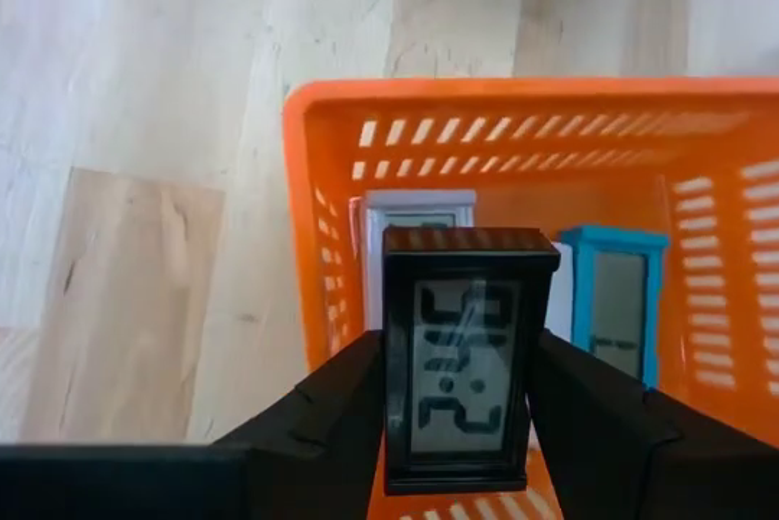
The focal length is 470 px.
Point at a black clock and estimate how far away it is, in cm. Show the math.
Position in the image: (469, 354)
Endpoints: (464, 492), (471, 229)
Size in the image = sqrt((471 - 464)**2 + (492 - 229)**2) = 263 px
Real size ~ 5.7 cm
Distance = focal length * real size / size in the image = 470 * 5.7 / 263 = 10.2 cm
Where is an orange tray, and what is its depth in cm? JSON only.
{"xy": [772, 275], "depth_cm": 13.9}
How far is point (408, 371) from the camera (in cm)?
9.4
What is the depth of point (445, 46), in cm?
16.5
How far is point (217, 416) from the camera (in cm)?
13.3
